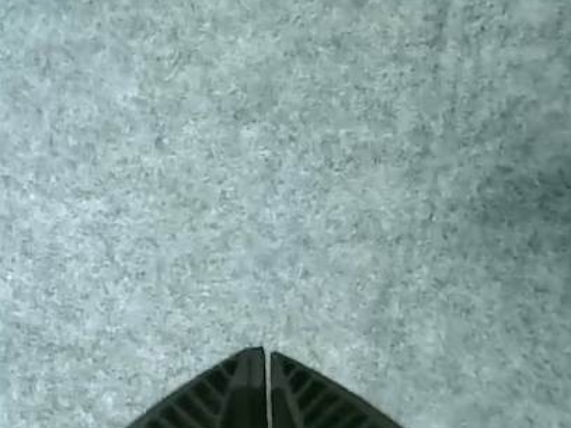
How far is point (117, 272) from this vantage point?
24.4 centimetres

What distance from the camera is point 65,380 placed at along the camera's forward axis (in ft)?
0.822

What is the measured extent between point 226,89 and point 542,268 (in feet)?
0.406

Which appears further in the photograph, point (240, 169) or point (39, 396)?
point (39, 396)

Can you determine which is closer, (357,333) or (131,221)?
(357,333)

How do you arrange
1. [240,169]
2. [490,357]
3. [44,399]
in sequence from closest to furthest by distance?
[490,357]
[240,169]
[44,399]

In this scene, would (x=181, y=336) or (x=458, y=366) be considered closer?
(x=458, y=366)

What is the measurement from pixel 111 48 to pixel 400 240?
0.128 metres

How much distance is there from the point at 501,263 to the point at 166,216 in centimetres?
12.0

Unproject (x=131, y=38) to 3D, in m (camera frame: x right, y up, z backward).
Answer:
(-0.057, 0.064, -0.240)

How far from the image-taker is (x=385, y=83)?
0.214 m

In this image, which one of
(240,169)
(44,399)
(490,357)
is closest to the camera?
(490,357)

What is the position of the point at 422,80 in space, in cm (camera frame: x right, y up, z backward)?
(4.5, 4.4, -21.0)

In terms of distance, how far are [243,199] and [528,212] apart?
0.097 meters

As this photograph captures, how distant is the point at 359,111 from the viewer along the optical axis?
0.710ft

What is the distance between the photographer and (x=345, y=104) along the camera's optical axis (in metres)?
0.218

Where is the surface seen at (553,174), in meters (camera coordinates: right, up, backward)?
(0.084, 0.012, -0.199)

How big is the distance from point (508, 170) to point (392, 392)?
8.4 cm

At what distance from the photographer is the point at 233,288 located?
0.230m

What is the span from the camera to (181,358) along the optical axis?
9.33 inches

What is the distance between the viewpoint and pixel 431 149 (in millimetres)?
210

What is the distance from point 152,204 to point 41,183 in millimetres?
48

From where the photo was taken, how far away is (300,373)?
12.4 cm
